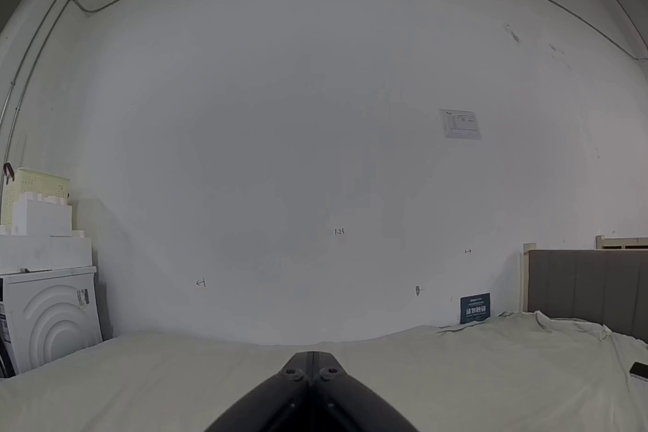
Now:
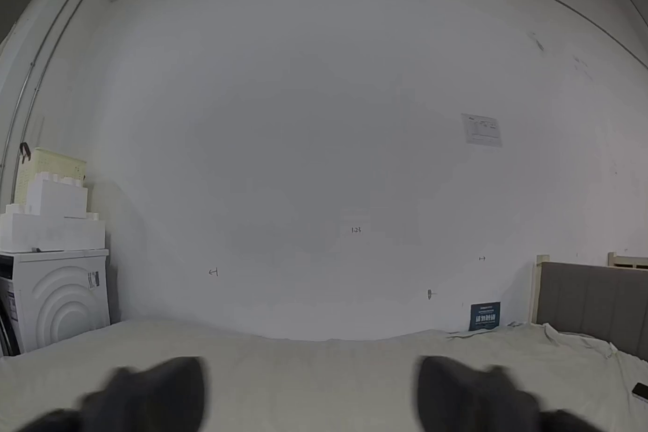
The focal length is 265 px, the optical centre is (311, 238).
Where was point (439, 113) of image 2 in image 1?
[416, 110]
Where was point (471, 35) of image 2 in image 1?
[445, 30]
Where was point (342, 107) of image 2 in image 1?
[319, 111]
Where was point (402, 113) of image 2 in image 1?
[379, 113]
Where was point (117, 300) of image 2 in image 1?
[108, 316]
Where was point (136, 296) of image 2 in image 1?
[126, 311]
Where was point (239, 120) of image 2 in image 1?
[217, 129]
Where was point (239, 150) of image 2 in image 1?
[218, 159]
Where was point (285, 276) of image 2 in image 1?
[272, 282]
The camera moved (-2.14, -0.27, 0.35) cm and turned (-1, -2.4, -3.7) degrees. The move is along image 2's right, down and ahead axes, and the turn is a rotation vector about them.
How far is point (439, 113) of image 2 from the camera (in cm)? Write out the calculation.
Same point in image 1: (416, 110)
Lens distortion: too large to triangulate
Depth by eye ≈ 109.3 cm
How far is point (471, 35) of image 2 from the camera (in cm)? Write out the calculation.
Same point in image 1: (445, 30)
Lens distortion: too large to triangulate
Depth by eye ≈ 107.0 cm
